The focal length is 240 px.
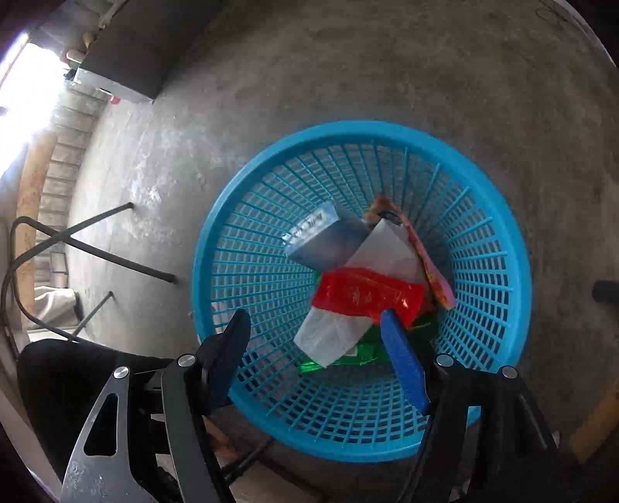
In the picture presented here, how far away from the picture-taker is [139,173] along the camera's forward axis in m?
0.649

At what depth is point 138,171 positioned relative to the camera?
655 mm

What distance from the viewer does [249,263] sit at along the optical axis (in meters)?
0.229

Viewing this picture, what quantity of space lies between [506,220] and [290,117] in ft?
1.385

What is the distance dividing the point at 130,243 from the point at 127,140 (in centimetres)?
55.0

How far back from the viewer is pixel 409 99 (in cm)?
32.6

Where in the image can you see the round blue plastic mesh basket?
(499,201)

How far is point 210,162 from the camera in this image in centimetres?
48.8

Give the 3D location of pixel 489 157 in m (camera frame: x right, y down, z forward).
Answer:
(0.276, -0.156, 0.280)

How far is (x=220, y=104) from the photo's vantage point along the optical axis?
0.493 meters

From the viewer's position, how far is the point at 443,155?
0.129 m

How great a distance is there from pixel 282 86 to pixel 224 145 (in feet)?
0.608

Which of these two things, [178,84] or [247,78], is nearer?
[247,78]

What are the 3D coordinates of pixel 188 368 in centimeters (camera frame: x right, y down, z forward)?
(-4.4, 3.9, 6.7)

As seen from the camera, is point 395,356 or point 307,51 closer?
point 395,356

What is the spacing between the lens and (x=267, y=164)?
0.186 m

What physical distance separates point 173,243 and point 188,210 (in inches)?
3.90

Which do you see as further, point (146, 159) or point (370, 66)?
point (146, 159)
